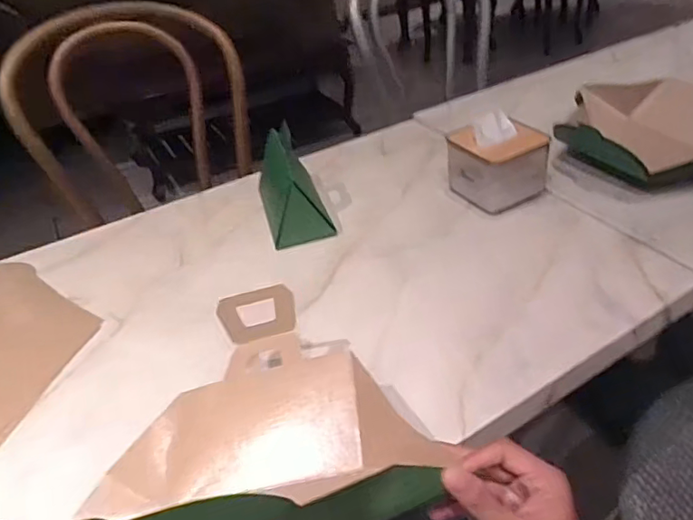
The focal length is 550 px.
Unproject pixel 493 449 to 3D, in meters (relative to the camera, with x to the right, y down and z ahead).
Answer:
(0.106, 0.137, 0.385)

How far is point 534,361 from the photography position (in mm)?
526

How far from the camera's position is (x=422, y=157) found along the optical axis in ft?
2.971

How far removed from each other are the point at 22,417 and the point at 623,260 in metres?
0.666

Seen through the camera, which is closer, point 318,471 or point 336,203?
point 318,471

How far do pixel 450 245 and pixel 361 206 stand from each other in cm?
16.9

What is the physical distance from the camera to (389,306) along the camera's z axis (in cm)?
61.9

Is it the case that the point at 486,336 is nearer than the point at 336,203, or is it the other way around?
the point at 486,336

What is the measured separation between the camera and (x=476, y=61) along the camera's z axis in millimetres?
1374

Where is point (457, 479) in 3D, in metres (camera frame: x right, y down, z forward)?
(0.075, 0.149, 0.365)

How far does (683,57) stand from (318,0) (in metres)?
1.880

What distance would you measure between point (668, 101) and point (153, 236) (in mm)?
860

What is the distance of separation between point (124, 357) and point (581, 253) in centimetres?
53.7

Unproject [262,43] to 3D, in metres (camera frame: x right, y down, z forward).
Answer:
(-0.395, -1.035, 2.671)

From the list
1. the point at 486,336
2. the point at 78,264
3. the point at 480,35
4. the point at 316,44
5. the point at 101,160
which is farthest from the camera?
the point at 316,44

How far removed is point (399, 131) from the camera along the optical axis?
979 mm

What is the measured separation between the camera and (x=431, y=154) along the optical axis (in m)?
0.909

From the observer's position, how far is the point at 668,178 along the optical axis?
72.7 cm

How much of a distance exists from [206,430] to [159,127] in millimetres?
2083

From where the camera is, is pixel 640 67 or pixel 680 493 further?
pixel 640 67

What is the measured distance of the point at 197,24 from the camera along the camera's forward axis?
106.9cm

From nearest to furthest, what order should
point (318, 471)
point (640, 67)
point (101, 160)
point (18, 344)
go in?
point (318, 471) < point (18, 344) < point (640, 67) < point (101, 160)

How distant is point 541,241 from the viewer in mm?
667
